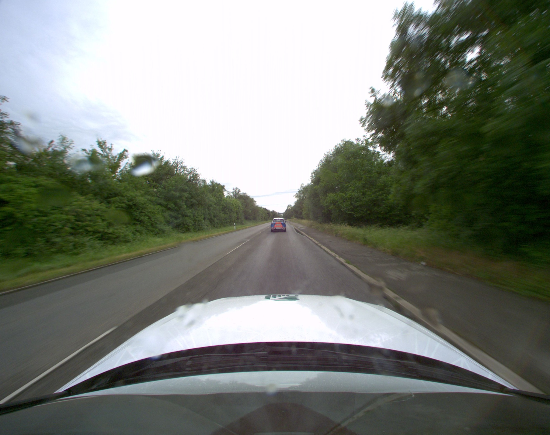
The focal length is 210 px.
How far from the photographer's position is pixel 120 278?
5.57 m

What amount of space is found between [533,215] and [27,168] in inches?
904

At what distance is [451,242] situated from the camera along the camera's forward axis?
5774mm

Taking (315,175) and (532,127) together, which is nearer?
(532,127)

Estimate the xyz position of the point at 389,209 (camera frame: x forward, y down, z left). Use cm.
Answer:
(1505, -47, -810)

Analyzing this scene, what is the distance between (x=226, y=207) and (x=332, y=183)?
28114 mm

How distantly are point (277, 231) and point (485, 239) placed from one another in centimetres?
1843

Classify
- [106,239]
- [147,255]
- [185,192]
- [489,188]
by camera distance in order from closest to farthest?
[489,188] < [147,255] < [106,239] < [185,192]

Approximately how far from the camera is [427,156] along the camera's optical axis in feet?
15.5

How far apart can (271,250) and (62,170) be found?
572 inches

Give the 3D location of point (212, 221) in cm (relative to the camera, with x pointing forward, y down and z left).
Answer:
(3244, 81, 1054)

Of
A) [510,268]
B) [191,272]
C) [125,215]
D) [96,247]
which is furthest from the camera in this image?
[125,215]

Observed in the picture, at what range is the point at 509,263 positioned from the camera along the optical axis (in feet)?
12.5

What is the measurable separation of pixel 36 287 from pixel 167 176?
72.2 ft

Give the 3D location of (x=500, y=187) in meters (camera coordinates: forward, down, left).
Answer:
(3.99, -0.55, -4.30)

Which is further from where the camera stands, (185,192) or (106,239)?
(185,192)

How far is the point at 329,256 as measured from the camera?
7895mm

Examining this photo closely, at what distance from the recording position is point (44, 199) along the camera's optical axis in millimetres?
9502

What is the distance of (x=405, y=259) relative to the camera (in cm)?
643

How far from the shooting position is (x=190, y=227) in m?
23.4

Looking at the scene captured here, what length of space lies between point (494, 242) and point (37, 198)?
17178 millimetres

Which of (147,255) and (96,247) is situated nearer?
(147,255)

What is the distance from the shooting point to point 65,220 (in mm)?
10631
